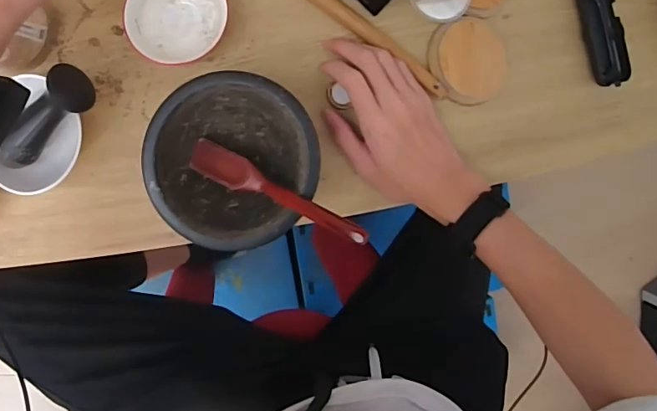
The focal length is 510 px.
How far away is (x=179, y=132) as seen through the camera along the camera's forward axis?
39.6 cm

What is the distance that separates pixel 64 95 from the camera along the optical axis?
37.5 cm

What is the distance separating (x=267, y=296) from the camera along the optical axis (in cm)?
103.7

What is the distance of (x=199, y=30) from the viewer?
1.449ft

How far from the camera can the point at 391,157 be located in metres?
0.433

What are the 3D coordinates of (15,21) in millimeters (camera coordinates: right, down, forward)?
(-196, -119, 268)

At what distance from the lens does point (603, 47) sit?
19.42 inches

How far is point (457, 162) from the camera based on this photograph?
459mm

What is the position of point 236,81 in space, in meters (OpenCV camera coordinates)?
(-0.067, -0.092, 0.371)

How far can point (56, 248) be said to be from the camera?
446mm

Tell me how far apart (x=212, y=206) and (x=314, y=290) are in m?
0.652

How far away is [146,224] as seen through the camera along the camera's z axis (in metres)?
0.470

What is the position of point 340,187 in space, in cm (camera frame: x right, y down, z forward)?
(1.1, -1.6, 46.7)
